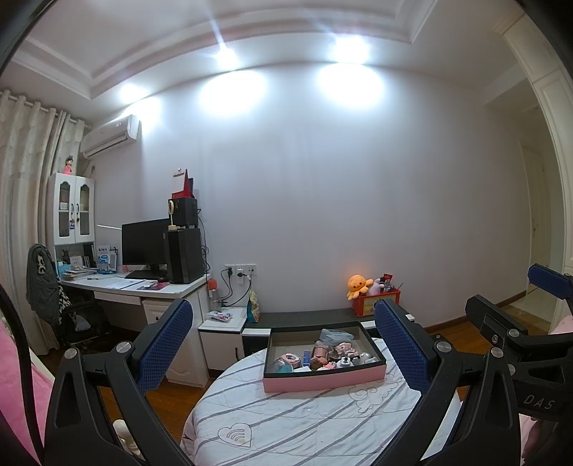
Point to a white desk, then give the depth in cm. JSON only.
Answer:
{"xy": [129, 289], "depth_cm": 114.9}

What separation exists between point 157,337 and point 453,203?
2154 mm

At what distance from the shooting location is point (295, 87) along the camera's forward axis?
5.116ft

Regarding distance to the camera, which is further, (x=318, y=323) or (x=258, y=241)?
(x=258, y=241)

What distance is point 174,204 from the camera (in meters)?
1.348

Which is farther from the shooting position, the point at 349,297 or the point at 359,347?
the point at 349,297

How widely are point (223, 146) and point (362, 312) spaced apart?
161.8 cm

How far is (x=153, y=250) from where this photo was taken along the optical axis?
150.1 cm

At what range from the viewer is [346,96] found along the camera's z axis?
1537 millimetres

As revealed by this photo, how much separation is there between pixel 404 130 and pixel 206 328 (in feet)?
7.103

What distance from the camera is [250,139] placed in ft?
5.212

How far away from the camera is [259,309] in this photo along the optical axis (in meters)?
1.624

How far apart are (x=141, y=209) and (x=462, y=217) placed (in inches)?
113.56

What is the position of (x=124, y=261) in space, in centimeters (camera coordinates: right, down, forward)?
(-132.6, 21.7, 151.2)

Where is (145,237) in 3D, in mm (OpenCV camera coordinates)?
(-1064, 8, 1506)

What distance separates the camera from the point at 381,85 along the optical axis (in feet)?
4.964

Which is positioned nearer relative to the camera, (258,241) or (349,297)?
(349,297)

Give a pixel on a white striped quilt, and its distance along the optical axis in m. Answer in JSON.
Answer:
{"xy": [304, 423], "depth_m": 0.292}

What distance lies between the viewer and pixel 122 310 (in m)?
1.760
